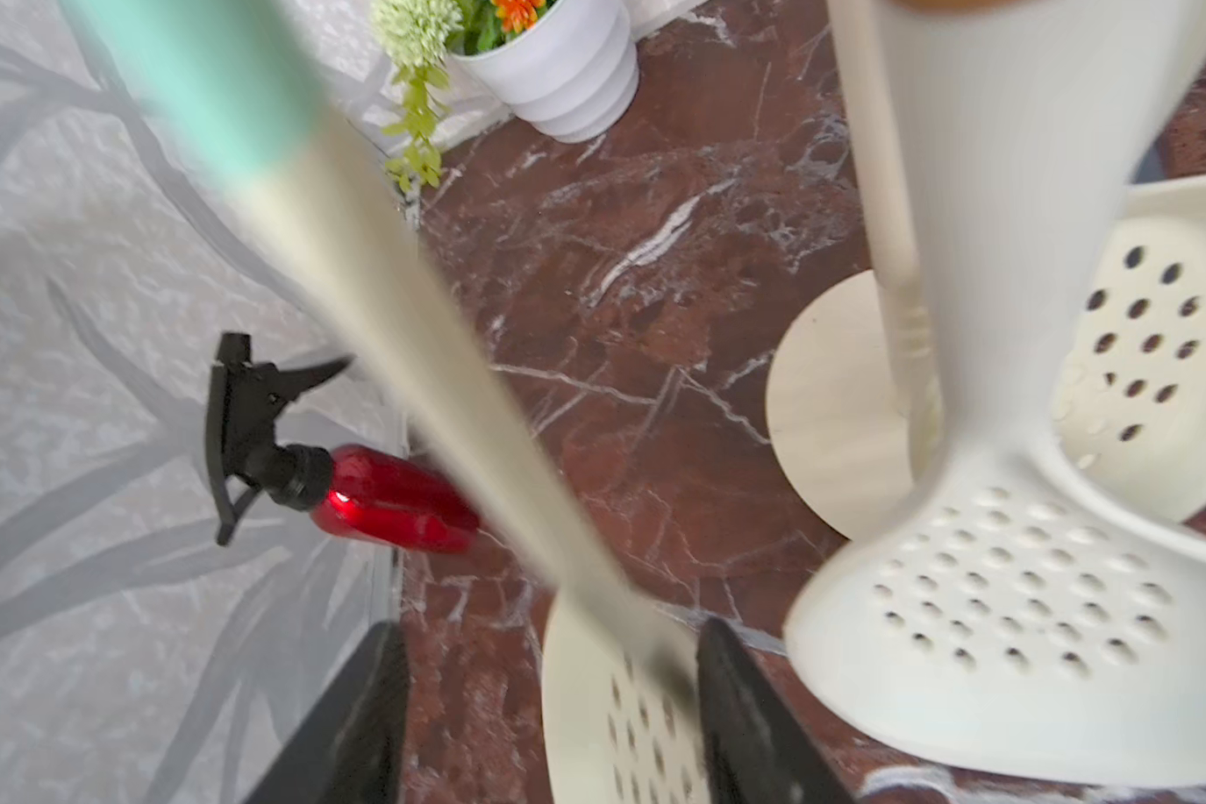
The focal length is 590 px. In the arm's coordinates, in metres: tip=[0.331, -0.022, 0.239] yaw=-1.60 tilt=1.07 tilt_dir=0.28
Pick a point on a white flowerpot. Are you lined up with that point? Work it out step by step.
White flowerpot: at (563, 74)
Where the gripper would land if it went straight down: (805, 667)
Gap right in the picture ≈ -0.077 m
Gap up in the picture ≈ 0.333 m
Picture right, in the arm's axes = (cos(yaw), sin(yaw)) = (cos(-1.60), sin(-1.60)) = (-0.029, -1.000)
Picture up, in the arm's axes = (-sin(yaw), cos(yaw)) = (1.000, -0.029)
Move = gap right * picture right + gap up * picture up = -0.077 * (-0.029, -1.000) + 0.333 * (1.000, -0.029) = (0.335, 0.067) m
Goal = tip + move = (0.331, -0.022) + (0.335, 0.067) = (0.666, 0.045) m
Length of the move = sqrt(0.335^2 + 0.067^2) = 0.342 m
Lined up (within 0.02 m)? 0.342 >= 0.02, so no
